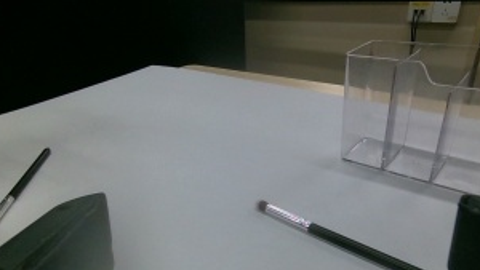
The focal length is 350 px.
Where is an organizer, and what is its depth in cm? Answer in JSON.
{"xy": [436, 95], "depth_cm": 25.5}
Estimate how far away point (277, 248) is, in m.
0.244
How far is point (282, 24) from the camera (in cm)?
167.3
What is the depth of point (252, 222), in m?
0.270
